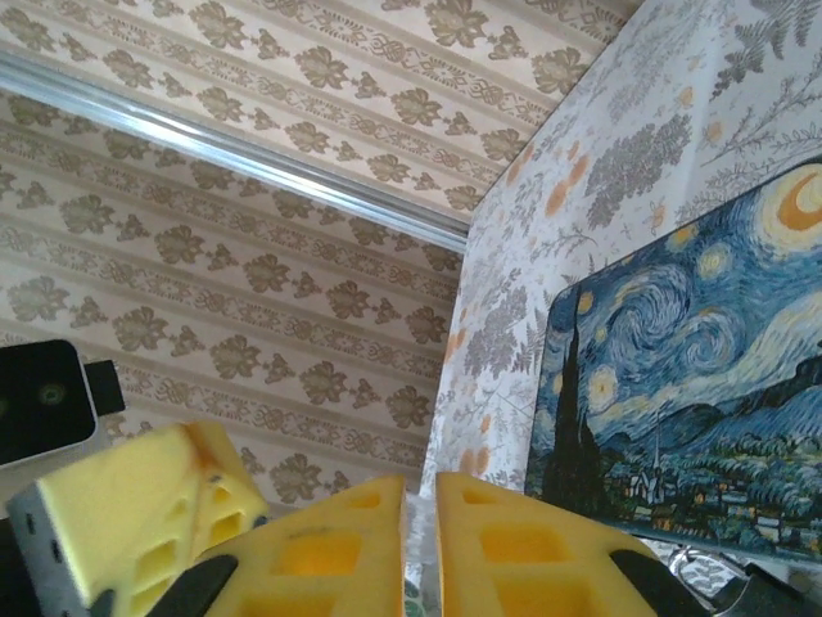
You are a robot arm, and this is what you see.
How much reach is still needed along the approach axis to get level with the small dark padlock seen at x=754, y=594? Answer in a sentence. Along the tool axis, the small dark padlock seen at x=754, y=594 sits beyond the tool tip by 5.4 cm.
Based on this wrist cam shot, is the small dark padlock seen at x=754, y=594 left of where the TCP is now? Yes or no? no
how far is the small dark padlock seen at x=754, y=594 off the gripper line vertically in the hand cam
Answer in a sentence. According to the wrist camera, the small dark padlock seen at x=754, y=594 sits relative to the claw's center line at 10.6 cm down.
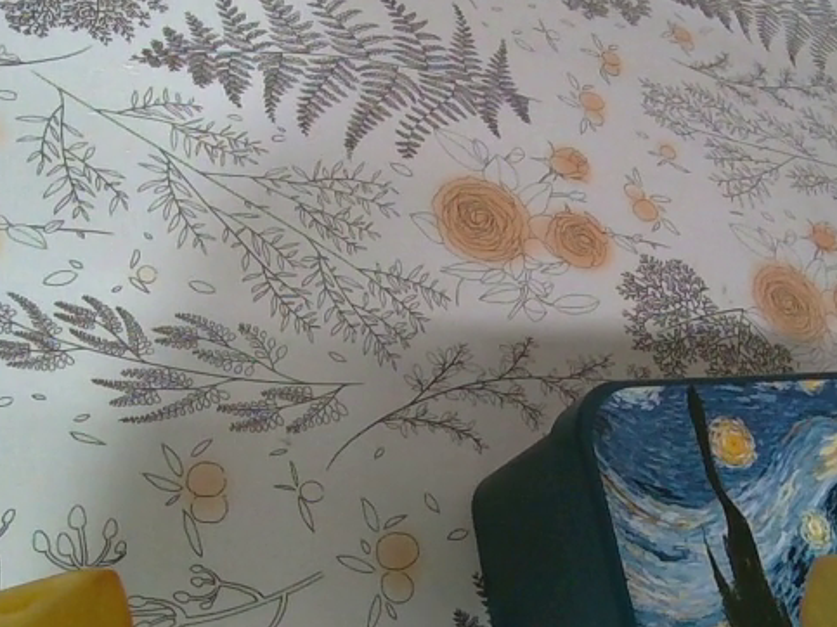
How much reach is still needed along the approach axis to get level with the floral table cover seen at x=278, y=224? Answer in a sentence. Along the tool axis, the floral table cover seen at x=278, y=224 sits beyond the tool tip by 15.7 cm.
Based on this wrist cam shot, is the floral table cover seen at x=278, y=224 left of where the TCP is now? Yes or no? yes
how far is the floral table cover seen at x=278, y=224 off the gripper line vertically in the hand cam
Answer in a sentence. According to the wrist camera, the floral table cover seen at x=278, y=224 sits relative to the claw's center line at 1.0 cm up.
